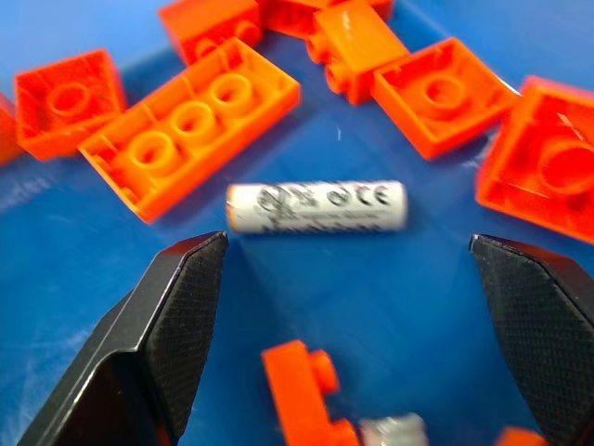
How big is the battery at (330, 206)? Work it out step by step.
True size ≈ 4.9 cm
Edges: (226, 209), (406, 205)
Size in pixels = √((406 - 226)² + (209 - 205)²) = 180 px
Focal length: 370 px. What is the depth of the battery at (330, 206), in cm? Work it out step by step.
Distance from the camera = focal length · true size / size in pixels = 370 · 4.9 / 180 = 10.1 cm
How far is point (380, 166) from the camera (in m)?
0.115
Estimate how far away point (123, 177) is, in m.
0.105
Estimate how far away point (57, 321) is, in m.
0.098
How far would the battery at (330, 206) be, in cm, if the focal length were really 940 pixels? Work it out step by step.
Distance from the camera = focal length · true size / size in pixels = 940 · 4.9 / 180 = 25.6 cm
